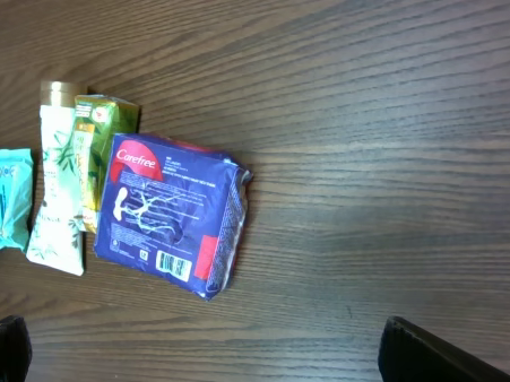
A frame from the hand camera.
With 700 mm more along my pointing direction, would I still be short of the packet seen at 6,163? Return a boolean. Answer: false
How far should the hand move laterally to line up with the packet seen at 6,163? Answer: Should be 240 mm left.
